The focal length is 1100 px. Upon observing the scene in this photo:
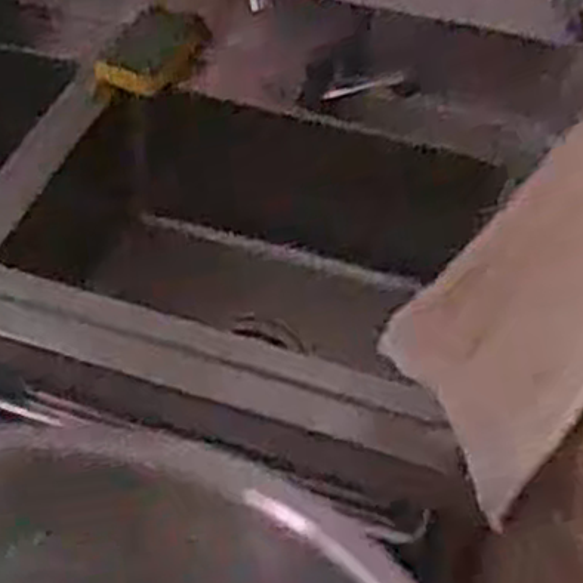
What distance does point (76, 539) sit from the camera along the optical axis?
63.1 centimetres

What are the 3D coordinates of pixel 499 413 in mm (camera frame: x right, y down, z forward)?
(140, 84, 765)

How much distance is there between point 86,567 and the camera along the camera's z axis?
0.631 m

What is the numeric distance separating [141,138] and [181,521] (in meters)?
0.704

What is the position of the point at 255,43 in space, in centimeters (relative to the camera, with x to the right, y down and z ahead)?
(-4.0, -26.2, 119.7)

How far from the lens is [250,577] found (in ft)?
2.085

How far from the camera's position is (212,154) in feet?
4.241

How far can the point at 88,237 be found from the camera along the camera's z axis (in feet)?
4.217

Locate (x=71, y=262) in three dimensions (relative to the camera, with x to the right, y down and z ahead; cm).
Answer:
(-25.9, -3.4, 128.7)

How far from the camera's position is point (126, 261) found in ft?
4.261

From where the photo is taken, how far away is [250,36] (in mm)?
1203

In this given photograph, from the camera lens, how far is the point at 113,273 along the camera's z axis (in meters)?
1.300

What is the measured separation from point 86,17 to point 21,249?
0.283m

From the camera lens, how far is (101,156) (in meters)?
1.266
